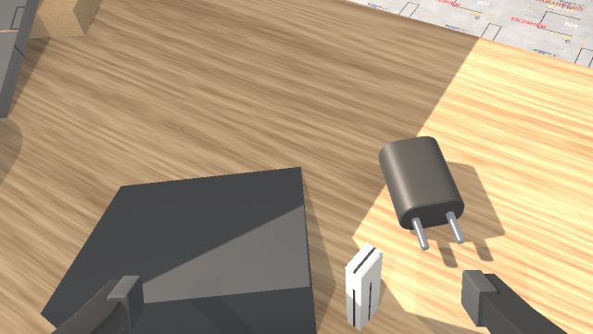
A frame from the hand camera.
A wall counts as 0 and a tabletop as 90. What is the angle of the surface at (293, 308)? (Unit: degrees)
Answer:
0
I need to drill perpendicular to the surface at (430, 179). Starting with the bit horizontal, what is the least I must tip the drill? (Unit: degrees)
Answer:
90
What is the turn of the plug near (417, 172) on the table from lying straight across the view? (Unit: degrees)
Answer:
81
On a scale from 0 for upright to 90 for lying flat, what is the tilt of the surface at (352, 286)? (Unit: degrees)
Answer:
0
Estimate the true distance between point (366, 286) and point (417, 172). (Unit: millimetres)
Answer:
87
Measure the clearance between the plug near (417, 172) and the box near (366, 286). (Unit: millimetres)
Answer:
36
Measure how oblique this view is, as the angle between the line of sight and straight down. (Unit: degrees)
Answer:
39
